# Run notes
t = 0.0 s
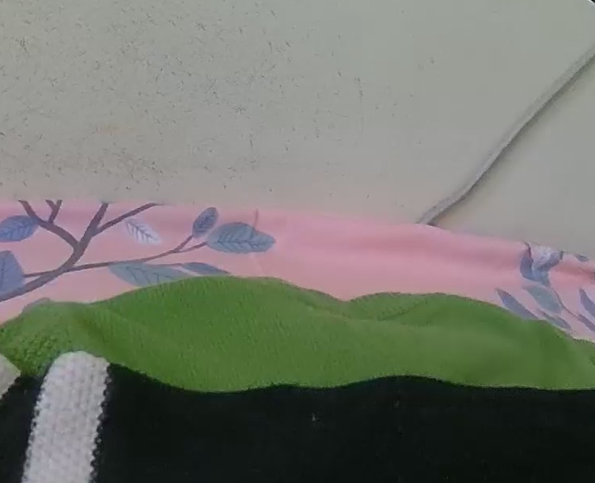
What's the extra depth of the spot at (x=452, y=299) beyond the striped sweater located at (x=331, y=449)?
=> ~15 centimetres
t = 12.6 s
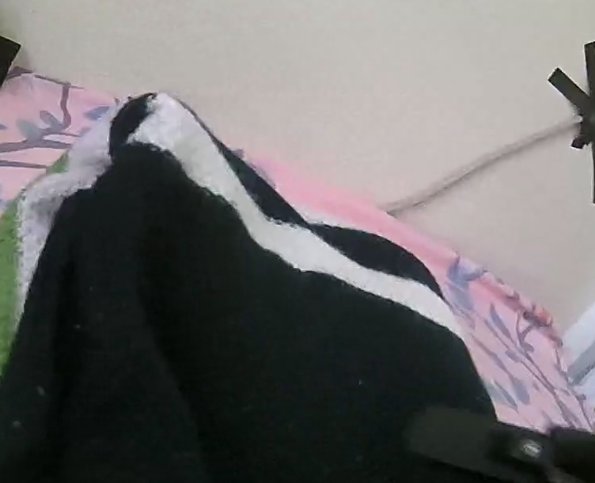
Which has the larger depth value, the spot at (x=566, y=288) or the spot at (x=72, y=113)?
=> the spot at (x=566, y=288)
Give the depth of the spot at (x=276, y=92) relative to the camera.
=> ~48 centimetres
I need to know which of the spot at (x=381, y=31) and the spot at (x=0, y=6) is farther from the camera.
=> the spot at (x=381, y=31)
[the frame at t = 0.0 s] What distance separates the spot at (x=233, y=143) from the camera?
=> ~35 centimetres
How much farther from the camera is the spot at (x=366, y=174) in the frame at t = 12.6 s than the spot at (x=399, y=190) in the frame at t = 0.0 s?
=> 14 centimetres
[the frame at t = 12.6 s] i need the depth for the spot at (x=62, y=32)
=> ~40 centimetres
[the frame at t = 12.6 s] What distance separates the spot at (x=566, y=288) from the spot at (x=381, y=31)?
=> ~44 centimetres
